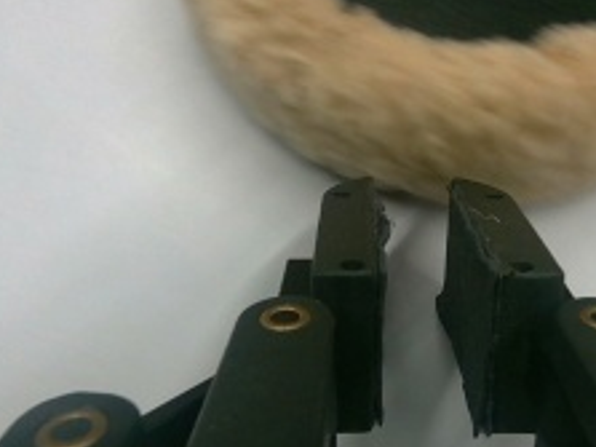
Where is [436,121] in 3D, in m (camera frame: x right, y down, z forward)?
(0.024, -0.018, 0.100)

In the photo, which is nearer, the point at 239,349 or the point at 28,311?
the point at 239,349

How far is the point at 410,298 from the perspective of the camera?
0.347 ft

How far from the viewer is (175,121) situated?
5.25 inches

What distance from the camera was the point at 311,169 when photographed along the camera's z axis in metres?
0.12

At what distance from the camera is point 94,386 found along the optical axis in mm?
106

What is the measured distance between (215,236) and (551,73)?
0.232 ft

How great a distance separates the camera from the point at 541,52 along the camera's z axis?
0.332 feet

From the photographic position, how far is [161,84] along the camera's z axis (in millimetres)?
139

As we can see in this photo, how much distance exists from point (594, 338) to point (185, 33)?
0.12m

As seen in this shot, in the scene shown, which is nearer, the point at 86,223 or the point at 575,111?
the point at 575,111

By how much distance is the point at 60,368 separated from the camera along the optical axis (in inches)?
4.25

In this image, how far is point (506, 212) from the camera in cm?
8.6

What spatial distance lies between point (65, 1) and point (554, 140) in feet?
0.40

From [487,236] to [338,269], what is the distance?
0.074ft

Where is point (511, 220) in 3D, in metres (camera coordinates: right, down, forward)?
(0.032, 0.000, 0.083)

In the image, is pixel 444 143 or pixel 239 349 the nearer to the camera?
pixel 239 349

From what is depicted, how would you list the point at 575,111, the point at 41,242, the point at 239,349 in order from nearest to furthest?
the point at 239,349, the point at 575,111, the point at 41,242

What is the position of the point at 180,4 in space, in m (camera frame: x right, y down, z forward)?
(-0.028, -0.054, 0.152)

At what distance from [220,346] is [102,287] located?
0.03 meters

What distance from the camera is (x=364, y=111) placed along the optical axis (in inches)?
4.06

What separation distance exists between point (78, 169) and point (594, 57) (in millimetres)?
105

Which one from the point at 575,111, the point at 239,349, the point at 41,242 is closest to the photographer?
the point at 239,349
